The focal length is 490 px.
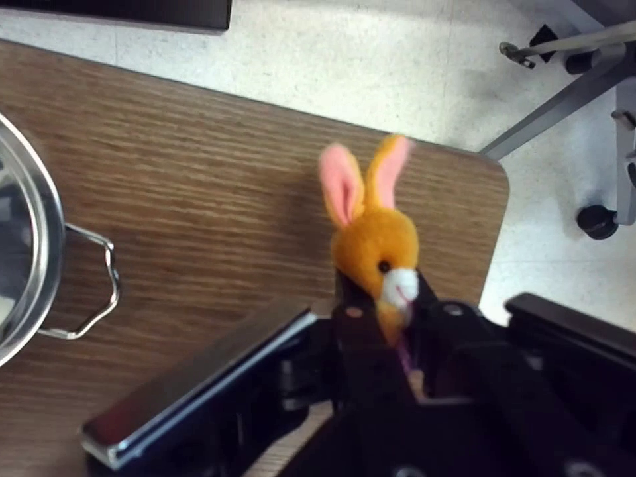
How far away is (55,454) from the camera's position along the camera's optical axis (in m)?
0.185

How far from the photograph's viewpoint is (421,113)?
0.939 meters

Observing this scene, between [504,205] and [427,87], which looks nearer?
[504,205]

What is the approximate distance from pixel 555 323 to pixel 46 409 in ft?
0.583

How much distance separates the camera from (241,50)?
83.0 centimetres

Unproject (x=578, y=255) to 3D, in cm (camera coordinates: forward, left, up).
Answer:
(110.3, -57.8, -3.8)

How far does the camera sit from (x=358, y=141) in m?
0.194

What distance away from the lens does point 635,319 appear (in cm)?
118.2

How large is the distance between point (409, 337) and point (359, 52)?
0.832 meters

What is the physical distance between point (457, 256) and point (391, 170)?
7.5cm

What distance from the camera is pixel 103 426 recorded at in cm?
8.4

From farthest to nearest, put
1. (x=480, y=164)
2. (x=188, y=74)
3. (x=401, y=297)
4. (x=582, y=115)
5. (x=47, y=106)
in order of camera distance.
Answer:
(x=582, y=115) > (x=188, y=74) > (x=480, y=164) > (x=47, y=106) > (x=401, y=297)

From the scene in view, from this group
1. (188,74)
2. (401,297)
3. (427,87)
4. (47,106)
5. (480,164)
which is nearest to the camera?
(401,297)

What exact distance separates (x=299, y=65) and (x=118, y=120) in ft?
2.432

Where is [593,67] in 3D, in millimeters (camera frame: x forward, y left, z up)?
(884, -489, 305)

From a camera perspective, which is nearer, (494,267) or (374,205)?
(374,205)

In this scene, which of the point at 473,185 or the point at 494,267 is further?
the point at 494,267

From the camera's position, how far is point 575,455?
0.073 m

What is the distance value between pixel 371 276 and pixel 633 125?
0.663 meters

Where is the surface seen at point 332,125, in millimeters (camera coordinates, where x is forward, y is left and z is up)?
(190, -6, 44)

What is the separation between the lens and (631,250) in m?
1.137

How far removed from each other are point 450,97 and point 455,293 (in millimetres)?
811

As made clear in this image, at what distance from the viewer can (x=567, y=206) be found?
1.069 m
